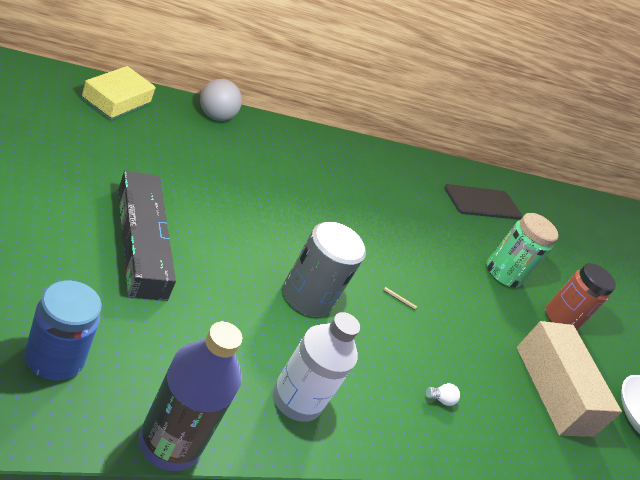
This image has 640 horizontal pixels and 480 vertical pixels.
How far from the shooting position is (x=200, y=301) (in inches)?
36.66

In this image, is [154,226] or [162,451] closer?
[162,451]

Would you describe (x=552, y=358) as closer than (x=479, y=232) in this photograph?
Yes

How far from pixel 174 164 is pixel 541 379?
61.0 centimetres

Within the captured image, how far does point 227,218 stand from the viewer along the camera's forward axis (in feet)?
3.494

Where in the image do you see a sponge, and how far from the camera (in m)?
(117, 93), 1.110 m

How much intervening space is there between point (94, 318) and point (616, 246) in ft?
3.608

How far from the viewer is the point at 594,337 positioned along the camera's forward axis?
48.22 inches

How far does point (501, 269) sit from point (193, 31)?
0.618m

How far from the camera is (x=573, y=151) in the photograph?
154.7 cm

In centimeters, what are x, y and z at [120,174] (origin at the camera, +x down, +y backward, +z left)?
(-9.0, -103.9, 27.5)

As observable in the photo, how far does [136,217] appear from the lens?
93.7cm

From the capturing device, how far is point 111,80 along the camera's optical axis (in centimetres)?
112.7

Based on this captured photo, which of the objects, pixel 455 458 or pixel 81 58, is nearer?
pixel 455 458

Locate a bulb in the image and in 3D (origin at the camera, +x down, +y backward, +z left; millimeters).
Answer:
[444,394], at (196, -958, -158)

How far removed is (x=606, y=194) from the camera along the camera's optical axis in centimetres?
163.6

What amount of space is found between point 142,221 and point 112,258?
58mm

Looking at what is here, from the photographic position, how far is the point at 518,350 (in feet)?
3.664

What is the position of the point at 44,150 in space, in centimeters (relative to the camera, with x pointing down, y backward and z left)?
(-12.0, -101.2, 36.9)
